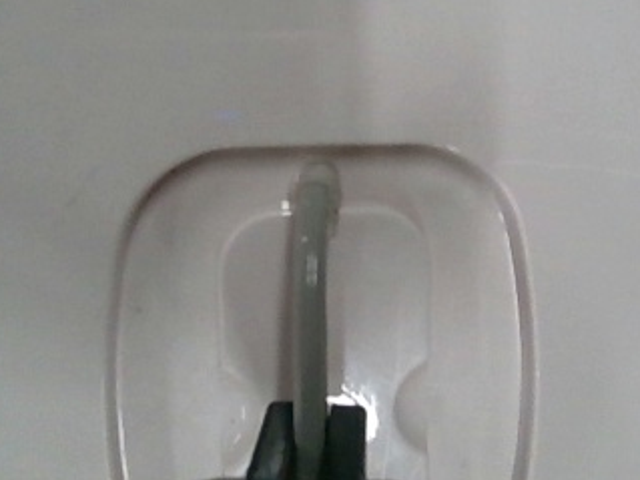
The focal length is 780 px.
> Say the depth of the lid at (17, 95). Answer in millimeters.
I'd say 165 mm.
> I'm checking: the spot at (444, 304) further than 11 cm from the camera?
Yes.
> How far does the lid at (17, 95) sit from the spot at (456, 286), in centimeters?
The distance is about 10.5 cm.
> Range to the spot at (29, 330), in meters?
Approximately 0.175 m.
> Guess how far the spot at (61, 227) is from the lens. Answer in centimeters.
Estimated at 17.2 cm.
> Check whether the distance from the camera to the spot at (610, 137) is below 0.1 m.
No.
